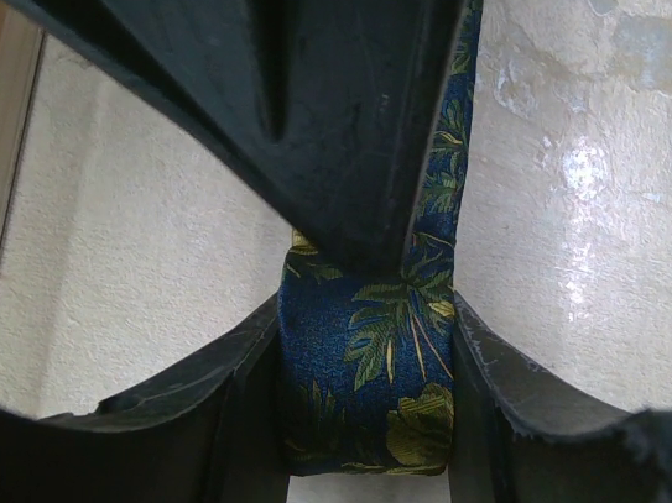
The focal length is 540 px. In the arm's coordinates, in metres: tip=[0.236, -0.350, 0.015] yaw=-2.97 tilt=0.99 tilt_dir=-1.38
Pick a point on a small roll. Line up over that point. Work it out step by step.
Small roll: pixel (369, 375)
Where the gripper would land: (373, 299)
Gap right in the picture: about 0.003 m
Gap up in the picture: about -0.015 m
Picture right, in the arm's axes = (cos(yaw), sin(yaw)) = (cos(-2.97), sin(-2.97)) = (-0.985, -0.171)
Picture up, in the arm's axes = (-sin(yaw), cos(yaw)) = (0.171, -0.985)
Move = gap right * picture right + gap up * picture up = 0.003 * (-0.985, -0.171) + (-0.015) * (0.171, -0.985) = (-0.006, 0.014) m
Target = tip + move = (0.236, -0.350) + (-0.006, 0.014) = (0.230, -0.336) m
Length of the move = sqrt((-0.006)^2 + 0.014^2) = 0.015 m
Lined up before moving (within 0.02 m)? 0.015 < 0.02, so yes
